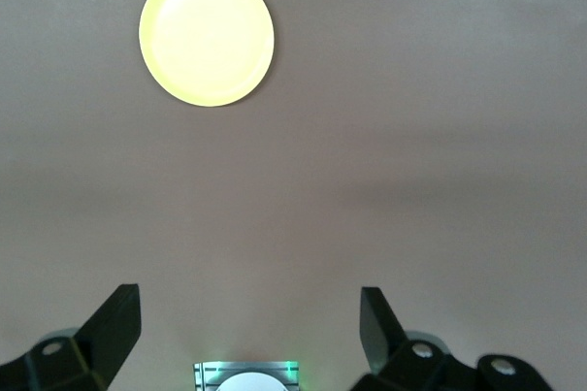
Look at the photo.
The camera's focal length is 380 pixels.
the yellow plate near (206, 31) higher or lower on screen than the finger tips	higher
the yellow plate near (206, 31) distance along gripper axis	0.387 m
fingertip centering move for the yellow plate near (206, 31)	0.088 m to the left and 0.196 m up
